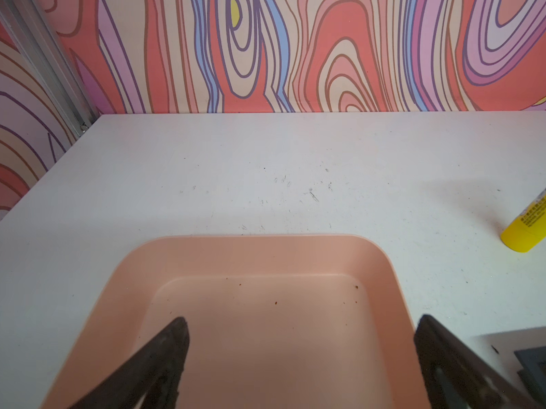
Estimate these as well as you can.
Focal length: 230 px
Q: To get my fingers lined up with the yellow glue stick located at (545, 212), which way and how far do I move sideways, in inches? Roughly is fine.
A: 9 to the right
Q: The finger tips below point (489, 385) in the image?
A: no
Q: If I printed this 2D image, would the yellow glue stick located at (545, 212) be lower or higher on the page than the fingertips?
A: higher
